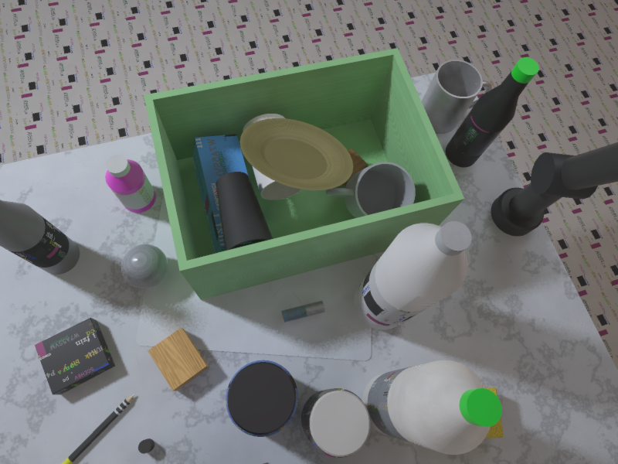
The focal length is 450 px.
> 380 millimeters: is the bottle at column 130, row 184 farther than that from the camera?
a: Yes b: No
a
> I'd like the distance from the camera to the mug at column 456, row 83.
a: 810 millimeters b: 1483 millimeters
a
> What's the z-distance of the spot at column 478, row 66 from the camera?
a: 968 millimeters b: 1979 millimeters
b
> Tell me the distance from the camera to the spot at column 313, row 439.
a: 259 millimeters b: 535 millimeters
b
